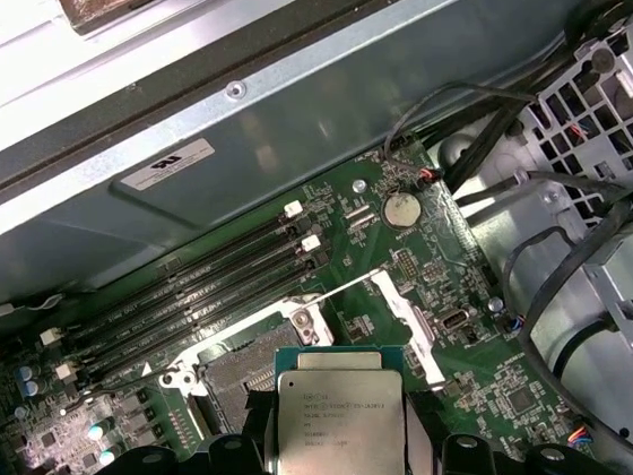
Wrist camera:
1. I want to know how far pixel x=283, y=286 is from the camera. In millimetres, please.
~251 millimetres
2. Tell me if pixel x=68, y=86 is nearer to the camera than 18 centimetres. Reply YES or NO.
NO
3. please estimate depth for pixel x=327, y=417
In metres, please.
~0.148 metres
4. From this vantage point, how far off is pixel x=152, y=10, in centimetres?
~28.8 centimetres
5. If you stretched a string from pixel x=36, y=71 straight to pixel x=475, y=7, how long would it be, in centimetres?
~27.6 centimetres
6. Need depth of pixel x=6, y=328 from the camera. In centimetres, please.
~23.8 centimetres
